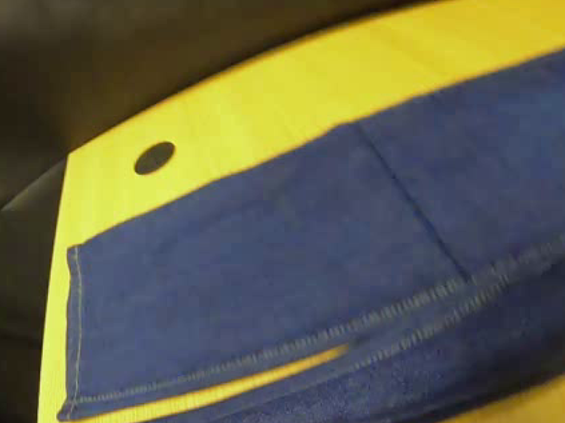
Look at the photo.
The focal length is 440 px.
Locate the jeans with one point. (x=370, y=248)
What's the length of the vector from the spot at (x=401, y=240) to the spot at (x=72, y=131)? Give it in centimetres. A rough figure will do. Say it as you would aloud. Forty-five centimetres
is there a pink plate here No
